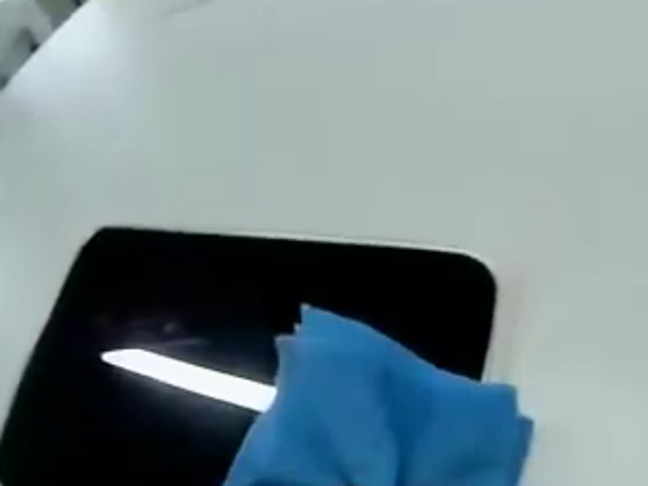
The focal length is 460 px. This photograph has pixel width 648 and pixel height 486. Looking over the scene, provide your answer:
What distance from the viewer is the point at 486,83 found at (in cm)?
21.5

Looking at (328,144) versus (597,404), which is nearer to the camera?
(597,404)

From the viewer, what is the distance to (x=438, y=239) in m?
0.171

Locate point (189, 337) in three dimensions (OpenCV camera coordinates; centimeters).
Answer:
(-5.6, 3.8, 18.0)

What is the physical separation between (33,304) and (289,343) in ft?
0.680

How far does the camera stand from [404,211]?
18.5 cm

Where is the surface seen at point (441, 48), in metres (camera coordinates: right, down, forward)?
(0.066, -0.115, 0.244)

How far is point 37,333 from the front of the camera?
23.1 centimetres

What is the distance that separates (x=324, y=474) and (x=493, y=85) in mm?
195

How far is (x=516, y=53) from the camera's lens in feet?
0.728

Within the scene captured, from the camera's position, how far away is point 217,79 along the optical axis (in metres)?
0.311

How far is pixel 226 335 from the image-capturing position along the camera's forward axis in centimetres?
17.4

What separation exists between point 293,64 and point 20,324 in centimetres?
24.4

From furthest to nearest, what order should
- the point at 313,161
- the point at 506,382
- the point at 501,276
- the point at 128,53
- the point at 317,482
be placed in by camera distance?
the point at 128,53
the point at 313,161
the point at 501,276
the point at 506,382
the point at 317,482

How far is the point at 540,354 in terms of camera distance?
0.133 m

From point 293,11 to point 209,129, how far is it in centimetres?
14.2

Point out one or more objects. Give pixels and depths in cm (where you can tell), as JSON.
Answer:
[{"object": "dark rectangular mirror", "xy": [224, 389]}, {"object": "blue cleaning cloth", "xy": [376, 417], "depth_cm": 11.3}]
